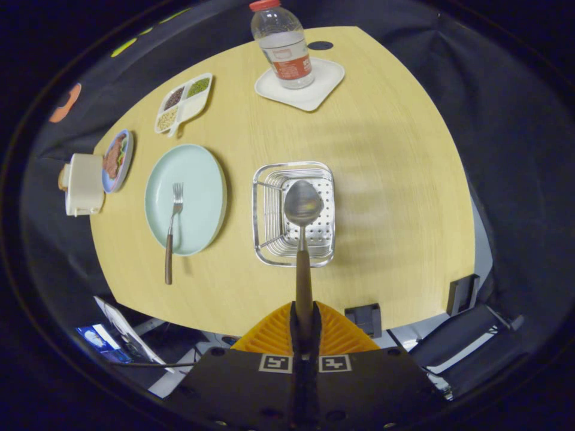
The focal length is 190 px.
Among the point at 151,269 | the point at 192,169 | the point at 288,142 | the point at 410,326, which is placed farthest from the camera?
the point at 410,326

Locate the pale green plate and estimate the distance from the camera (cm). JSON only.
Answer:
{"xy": [186, 199], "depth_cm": 30.3}

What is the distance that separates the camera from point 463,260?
0.638 feet

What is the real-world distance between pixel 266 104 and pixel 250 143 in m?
0.088

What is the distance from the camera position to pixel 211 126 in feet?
0.973

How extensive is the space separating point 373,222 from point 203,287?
0.312 metres

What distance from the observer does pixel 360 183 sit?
0.780ft

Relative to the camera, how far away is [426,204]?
8.42 inches

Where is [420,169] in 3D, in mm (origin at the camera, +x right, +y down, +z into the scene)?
(183, -76, 215)

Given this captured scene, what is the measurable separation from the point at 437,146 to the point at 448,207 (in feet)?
0.352

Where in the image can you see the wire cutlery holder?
(320, 232)

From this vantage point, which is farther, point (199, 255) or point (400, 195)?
point (199, 255)

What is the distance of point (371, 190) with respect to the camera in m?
0.234

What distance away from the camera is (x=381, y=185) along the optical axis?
231 millimetres

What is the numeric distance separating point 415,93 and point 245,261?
1.406 ft

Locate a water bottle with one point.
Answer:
(281, 42)

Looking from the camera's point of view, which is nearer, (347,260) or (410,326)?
(347,260)

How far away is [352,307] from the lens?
0.240m

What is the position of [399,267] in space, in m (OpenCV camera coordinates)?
(0.152, 0.083, 0.224)

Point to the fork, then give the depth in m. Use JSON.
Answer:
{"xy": [172, 231], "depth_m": 0.293}

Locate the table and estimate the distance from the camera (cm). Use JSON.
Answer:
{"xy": [390, 179], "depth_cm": 22.7}

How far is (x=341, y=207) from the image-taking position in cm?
24.4
